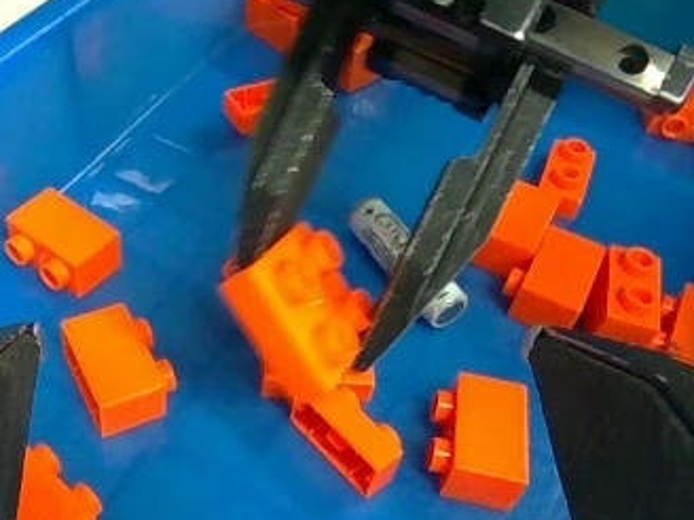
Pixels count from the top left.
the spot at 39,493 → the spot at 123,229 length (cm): 10.2
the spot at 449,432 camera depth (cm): 22.0
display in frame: false
